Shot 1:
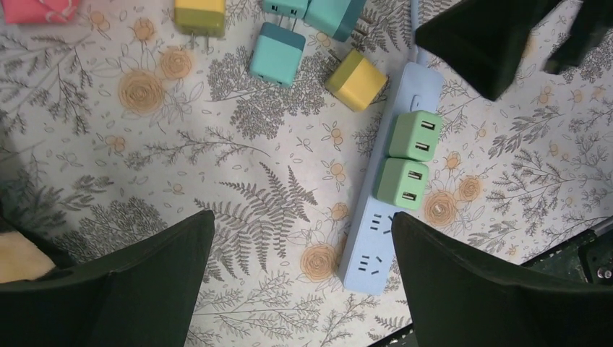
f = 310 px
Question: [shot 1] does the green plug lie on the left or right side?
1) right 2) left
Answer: 1

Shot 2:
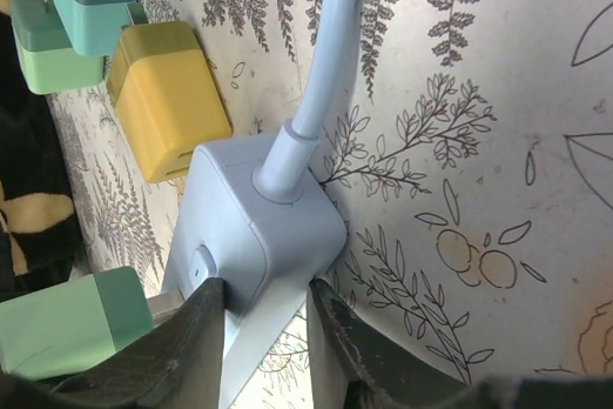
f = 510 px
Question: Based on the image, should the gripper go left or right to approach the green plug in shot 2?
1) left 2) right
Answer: 1

